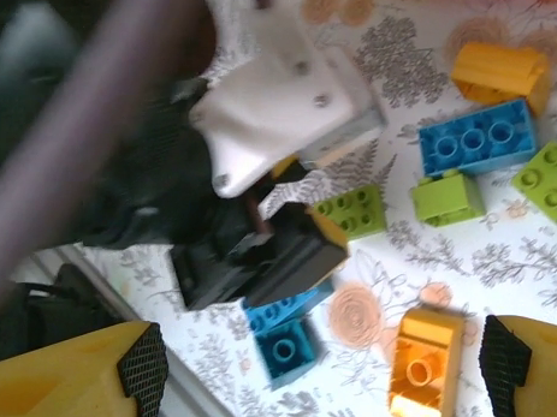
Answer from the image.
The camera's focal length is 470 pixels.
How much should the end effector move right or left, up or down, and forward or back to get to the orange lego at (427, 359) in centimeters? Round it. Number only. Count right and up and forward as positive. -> [6, -13, 11]
